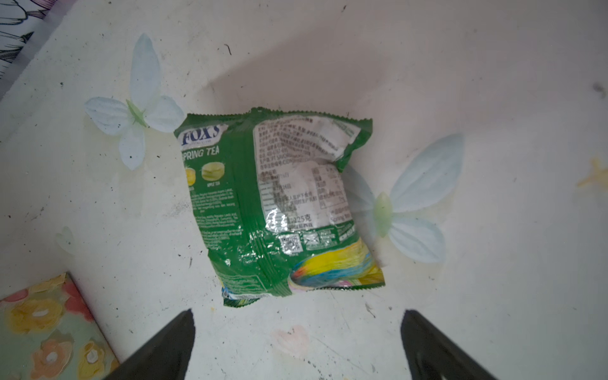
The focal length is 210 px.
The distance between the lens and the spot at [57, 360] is 0.220 meters.
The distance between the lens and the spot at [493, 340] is 0.156 meters.
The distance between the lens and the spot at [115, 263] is 0.244 meters.
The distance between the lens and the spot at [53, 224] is 0.262 meters.
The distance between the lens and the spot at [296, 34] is 0.157 meters.
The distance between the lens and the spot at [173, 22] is 0.180 meters.
